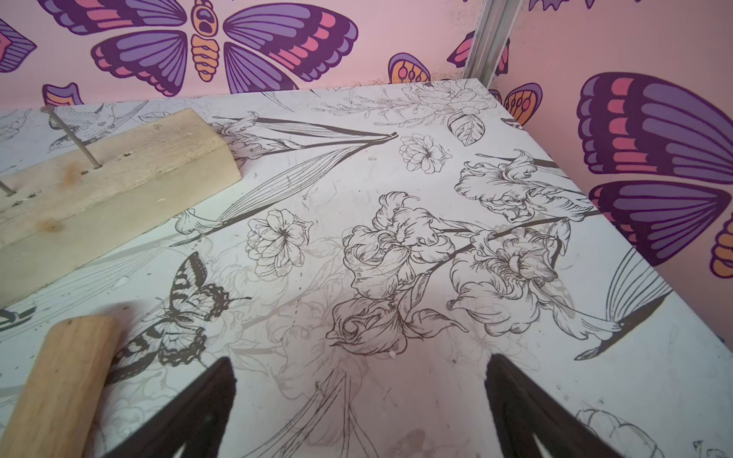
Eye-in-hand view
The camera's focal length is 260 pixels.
gap between jaw tips and the wooden block at [77, 210]? A rough figure will do.
9 inches
Which way is the wooden handle from the fingertips, left or right, and how far? A rough figure will do.
Left 6 inches
Can you tell how far the wooden handle is from the camera? A rough figure will do.
5 inches
